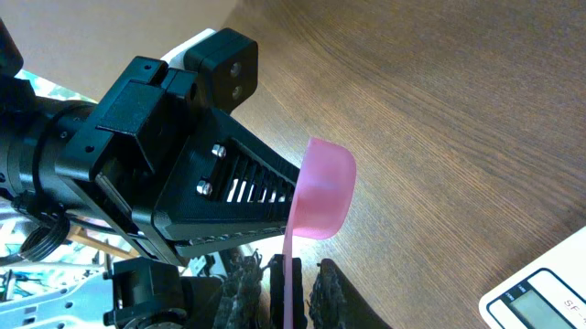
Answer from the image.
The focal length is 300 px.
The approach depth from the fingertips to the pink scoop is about 0.036 metres.
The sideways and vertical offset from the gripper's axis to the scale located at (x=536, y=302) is 0.179 metres right and 0.110 metres down.
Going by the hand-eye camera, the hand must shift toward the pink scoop up.
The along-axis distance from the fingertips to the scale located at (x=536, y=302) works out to 0.083 metres.
